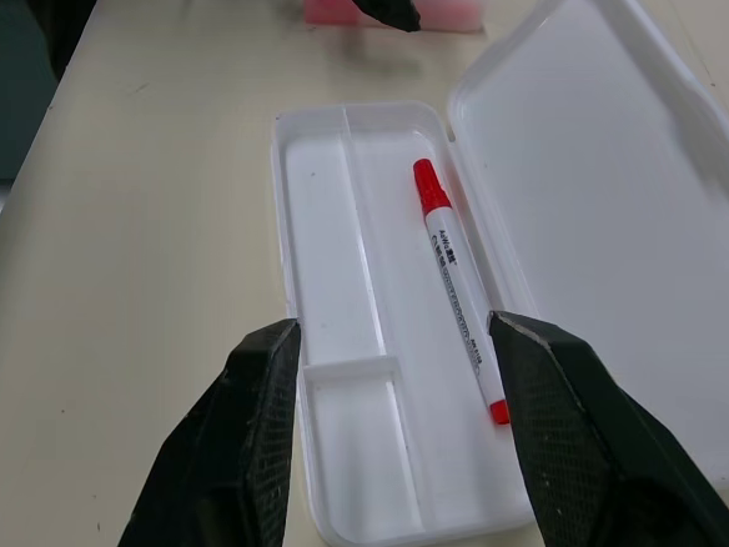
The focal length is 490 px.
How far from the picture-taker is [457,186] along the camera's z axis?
0.238m

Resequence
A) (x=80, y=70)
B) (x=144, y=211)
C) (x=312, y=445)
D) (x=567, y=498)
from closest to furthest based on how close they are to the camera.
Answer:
(x=567, y=498) < (x=312, y=445) < (x=144, y=211) < (x=80, y=70)

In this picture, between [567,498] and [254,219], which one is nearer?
[567,498]

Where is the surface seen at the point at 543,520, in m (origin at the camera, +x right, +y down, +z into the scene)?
(0.029, 0.040, 0.079)

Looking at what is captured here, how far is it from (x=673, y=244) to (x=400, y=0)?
194 millimetres

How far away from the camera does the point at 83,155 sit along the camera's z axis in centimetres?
23.8

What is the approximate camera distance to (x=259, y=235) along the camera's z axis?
22.2cm

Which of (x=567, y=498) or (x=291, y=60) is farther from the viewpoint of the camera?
(x=291, y=60)

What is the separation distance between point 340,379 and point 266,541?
0.124 meters

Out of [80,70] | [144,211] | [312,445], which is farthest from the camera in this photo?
[80,70]

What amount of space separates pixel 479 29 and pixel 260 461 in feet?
1.018

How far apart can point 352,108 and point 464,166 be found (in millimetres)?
67

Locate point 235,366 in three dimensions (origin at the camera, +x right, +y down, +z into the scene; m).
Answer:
(-0.020, 0.015, 0.076)

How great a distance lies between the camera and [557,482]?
74mm

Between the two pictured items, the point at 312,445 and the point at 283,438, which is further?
the point at 312,445

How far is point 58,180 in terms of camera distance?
23.0 centimetres

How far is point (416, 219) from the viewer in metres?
0.234

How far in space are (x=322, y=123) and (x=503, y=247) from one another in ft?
0.369

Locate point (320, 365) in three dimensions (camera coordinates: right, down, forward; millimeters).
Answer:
(-17, 36, 191)

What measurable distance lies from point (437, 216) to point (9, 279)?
18.8cm

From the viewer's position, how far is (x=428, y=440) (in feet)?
0.607

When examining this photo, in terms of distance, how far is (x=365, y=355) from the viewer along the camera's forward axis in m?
0.199

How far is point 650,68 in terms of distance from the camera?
177 millimetres
